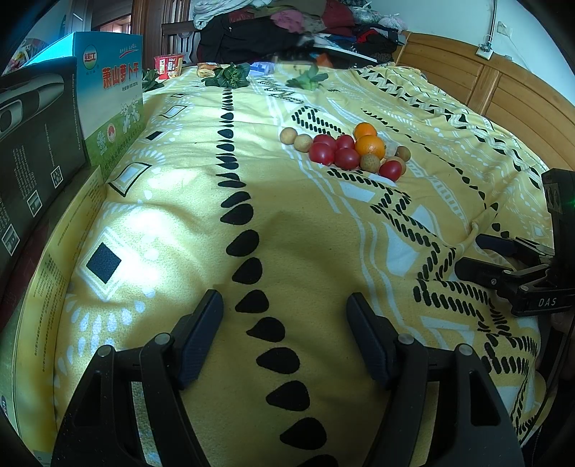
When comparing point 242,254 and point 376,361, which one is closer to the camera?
point 376,361

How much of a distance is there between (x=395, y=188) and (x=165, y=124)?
294 mm

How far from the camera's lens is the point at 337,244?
12.5 cm

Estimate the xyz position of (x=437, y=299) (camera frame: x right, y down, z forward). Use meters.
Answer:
(0.091, 0.036, 0.107)

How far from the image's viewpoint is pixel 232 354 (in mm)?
84

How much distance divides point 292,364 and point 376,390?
40 millimetres

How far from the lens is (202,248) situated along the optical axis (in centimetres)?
11.2

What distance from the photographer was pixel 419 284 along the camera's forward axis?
0.112m

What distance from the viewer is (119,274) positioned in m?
0.095

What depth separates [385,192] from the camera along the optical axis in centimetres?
18.3

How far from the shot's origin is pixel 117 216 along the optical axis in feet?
0.376

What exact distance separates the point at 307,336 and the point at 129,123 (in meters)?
0.296

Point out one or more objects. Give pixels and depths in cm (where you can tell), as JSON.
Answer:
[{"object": "wooden headboard", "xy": [503, 89]}, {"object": "blue-green carton", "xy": [111, 96]}, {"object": "yellow patterned blanket", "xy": [287, 223], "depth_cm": 12.8}, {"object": "black box", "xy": [32, 151]}, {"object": "red cup", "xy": [168, 66], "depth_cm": 57.1}]

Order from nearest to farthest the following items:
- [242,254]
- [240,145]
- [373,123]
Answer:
[242,254]
[240,145]
[373,123]

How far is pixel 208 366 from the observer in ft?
0.258

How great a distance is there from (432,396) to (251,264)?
0.362 feet

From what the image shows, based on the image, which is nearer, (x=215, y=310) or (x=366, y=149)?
(x=215, y=310)

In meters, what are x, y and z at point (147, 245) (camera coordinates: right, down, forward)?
(-0.079, 0.003, 0.108)
